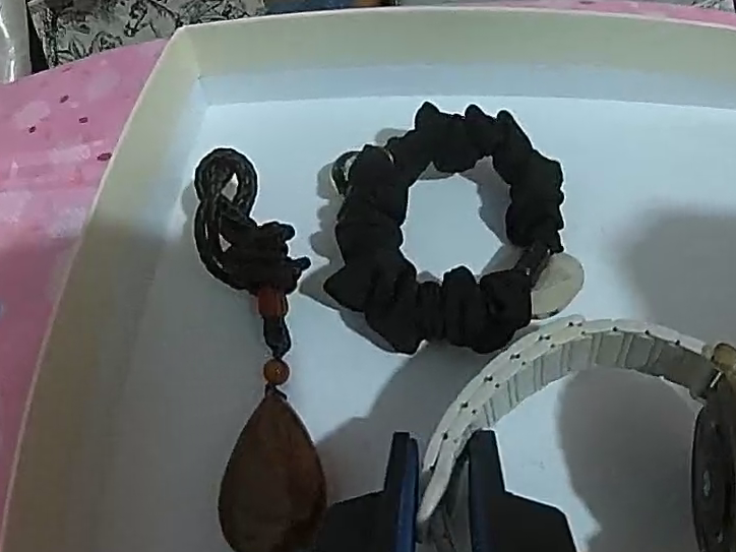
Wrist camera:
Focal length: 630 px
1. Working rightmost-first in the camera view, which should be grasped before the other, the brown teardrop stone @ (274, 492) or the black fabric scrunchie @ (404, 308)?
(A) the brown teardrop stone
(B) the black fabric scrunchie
(B)
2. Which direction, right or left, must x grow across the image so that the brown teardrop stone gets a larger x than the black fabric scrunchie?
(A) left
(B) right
(A)
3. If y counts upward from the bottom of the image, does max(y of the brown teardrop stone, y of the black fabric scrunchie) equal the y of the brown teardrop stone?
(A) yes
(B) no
(B)
